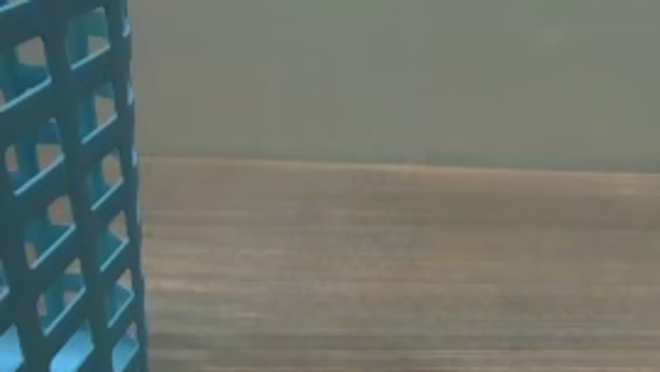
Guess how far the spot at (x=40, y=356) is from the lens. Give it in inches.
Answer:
The z-distance from the camera to the spot at (x=40, y=356) is 9.6 in.
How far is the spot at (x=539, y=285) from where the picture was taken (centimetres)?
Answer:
Looking through the camera, the spot at (x=539, y=285) is about 45.6 cm away.
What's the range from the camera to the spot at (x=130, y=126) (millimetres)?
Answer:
The spot at (x=130, y=126) lies at roughly 291 mm from the camera.
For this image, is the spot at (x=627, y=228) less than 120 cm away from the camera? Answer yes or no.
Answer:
Yes
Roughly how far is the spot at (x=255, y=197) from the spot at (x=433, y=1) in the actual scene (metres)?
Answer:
A string stretched from the spot at (x=255, y=197) to the spot at (x=433, y=1) would measure 0.190 m.
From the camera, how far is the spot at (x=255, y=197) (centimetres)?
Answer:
The camera is separated from the spot at (x=255, y=197) by 58.2 cm.
